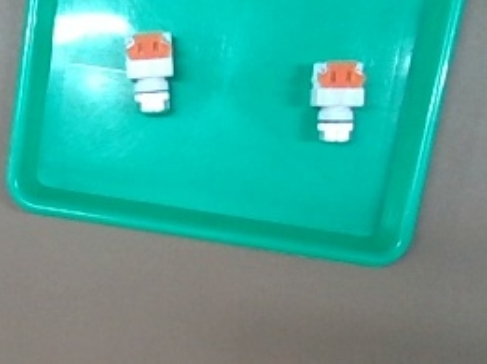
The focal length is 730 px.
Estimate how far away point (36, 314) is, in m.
0.648
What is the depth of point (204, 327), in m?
0.641
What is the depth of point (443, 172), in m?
0.604
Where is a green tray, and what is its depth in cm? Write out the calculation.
Position in the image: (247, 193)
Opposite edges: (21, 50), (438, 111)
Size in pixels = √((438 − 21)² + (111 − 50)²) = 421 px
Physical size ≈ 33.8 cm
Distance from the camera = focal length × physical size ÷ size in pixels = 730 × 33.8 ÷ 421 = 58.6 cm
